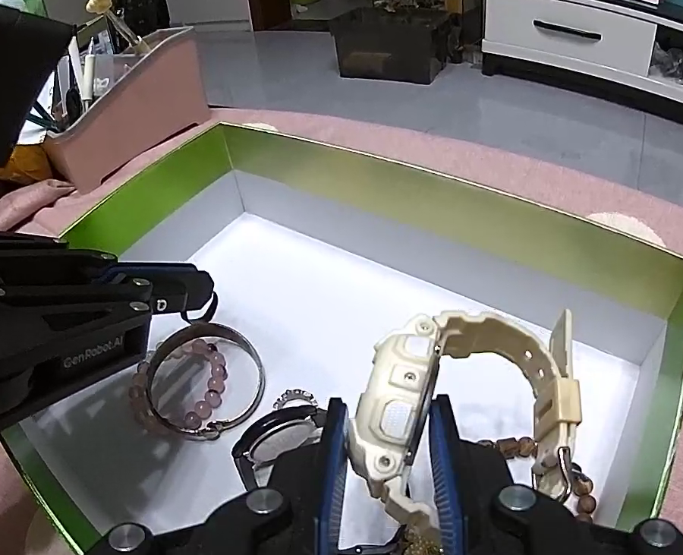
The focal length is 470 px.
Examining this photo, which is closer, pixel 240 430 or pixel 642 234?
pixel 240 430

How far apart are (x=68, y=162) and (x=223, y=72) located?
1803 millimetres

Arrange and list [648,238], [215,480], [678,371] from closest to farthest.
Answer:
[678,371], [215,480], [648,238]

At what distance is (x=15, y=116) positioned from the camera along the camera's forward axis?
0.297 feet

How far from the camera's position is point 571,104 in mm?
1381

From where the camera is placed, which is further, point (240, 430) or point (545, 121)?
point (545, 121)

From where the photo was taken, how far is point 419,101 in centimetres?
146.9

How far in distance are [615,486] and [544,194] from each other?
217 millimetres

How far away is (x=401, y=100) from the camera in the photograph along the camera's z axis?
58.37 inches

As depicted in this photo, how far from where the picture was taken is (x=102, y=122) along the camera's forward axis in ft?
1.25

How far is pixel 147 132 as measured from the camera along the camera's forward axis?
42.5cm

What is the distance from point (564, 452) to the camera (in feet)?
0.36

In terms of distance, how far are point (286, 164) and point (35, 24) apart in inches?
7.43

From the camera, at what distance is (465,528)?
68mm

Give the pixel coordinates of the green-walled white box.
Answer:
(679, 316)

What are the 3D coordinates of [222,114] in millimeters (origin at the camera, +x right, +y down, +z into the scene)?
(-130, -174, 470)

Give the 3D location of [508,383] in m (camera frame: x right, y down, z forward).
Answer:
(0.078, 0.050, 0.206)

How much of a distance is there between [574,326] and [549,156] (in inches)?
44.19
